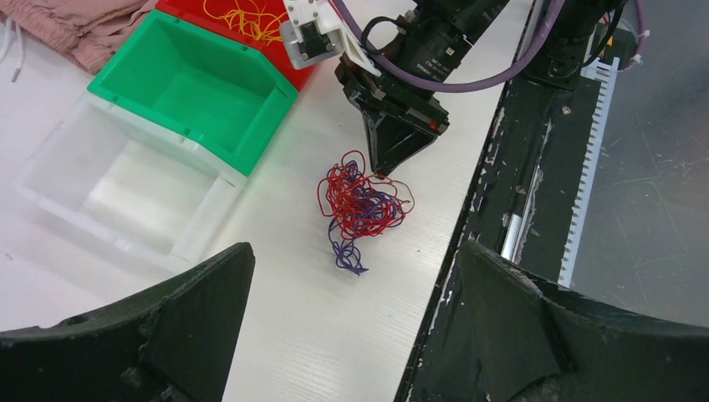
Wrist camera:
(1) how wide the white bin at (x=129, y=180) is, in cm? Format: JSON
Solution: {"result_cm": 11.9}
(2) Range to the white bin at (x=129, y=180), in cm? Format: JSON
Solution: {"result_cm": 42.2}
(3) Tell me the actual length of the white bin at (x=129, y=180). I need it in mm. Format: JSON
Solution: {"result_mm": 185}
